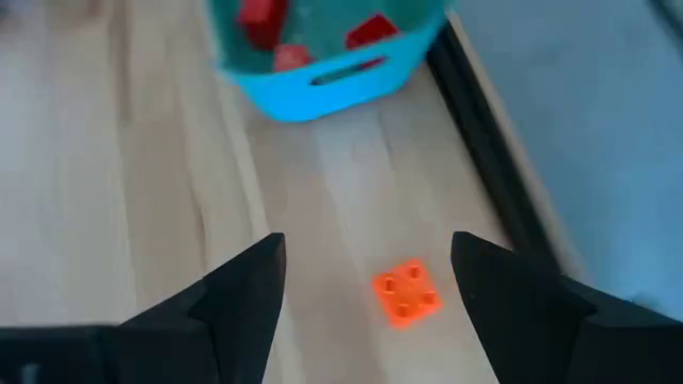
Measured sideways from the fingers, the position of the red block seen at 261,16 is 68 mm left.
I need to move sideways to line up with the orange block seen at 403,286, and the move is 26 mm right.
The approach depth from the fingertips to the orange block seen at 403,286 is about 72 mm.
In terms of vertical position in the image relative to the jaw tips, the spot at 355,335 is further down.
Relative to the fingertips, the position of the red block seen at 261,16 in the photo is higher.
